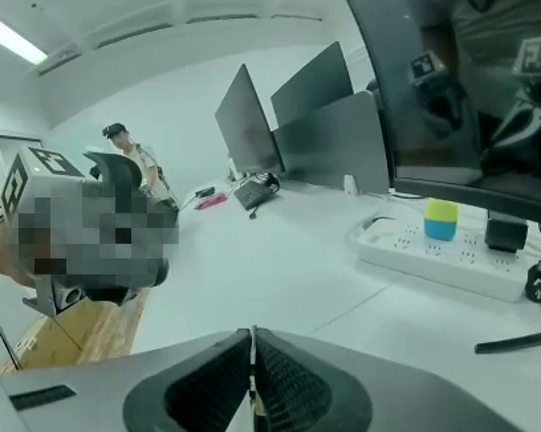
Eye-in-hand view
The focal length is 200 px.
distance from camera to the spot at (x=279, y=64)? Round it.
296 cm
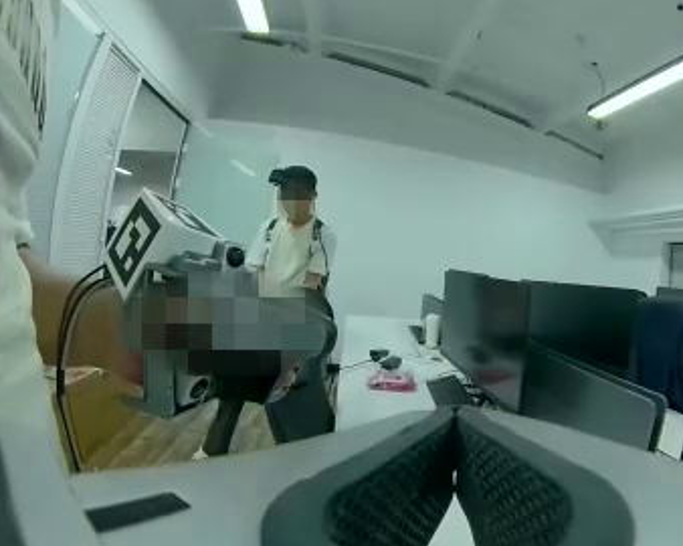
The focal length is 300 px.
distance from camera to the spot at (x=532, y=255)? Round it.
306 cm
